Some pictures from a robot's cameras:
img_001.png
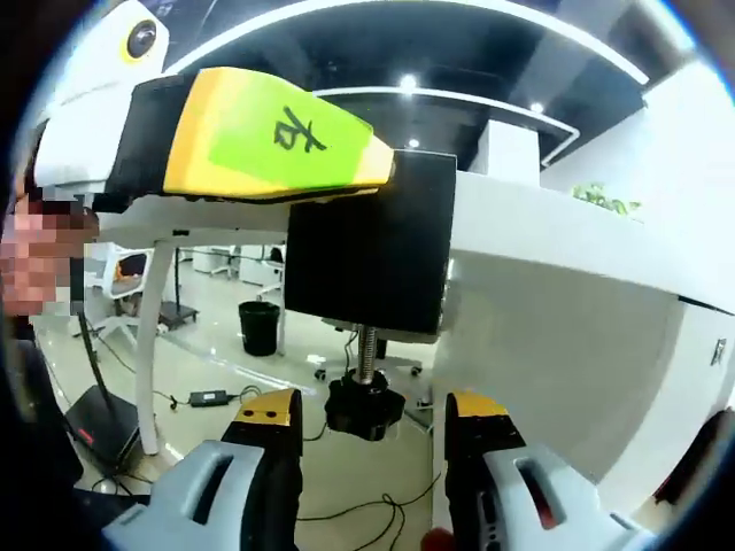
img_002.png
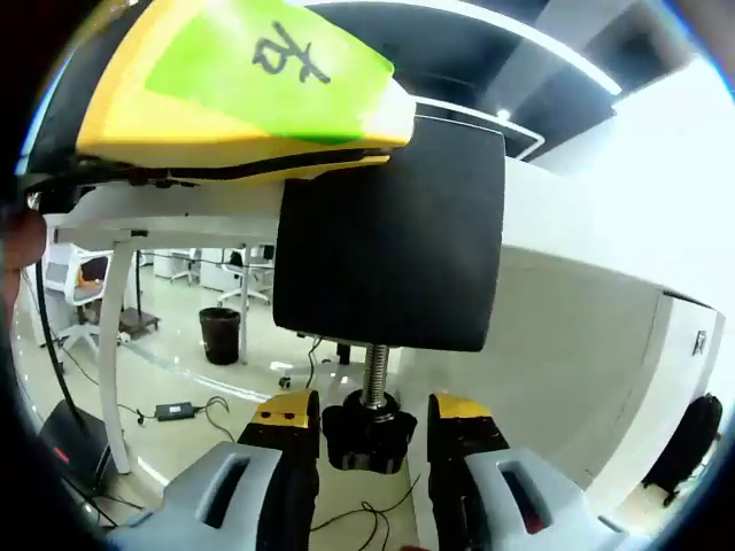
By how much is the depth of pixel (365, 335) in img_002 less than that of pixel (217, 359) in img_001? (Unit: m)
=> 1.053 metres
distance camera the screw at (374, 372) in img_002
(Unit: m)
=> 0.080 metres
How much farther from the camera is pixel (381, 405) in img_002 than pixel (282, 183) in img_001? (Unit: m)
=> 0.038 metres
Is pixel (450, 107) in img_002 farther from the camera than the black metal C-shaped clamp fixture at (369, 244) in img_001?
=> yep
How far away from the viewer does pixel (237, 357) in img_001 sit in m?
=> 1.198 metres
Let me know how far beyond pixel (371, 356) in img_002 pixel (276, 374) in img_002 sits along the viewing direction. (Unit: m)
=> 1.097 metres
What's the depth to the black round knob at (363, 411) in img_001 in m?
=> 0.089 metres
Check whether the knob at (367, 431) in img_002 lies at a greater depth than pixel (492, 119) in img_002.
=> nope
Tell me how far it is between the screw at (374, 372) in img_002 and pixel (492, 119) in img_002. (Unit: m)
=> 3.575 metres
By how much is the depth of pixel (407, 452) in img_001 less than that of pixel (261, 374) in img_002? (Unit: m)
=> 0.429 metres
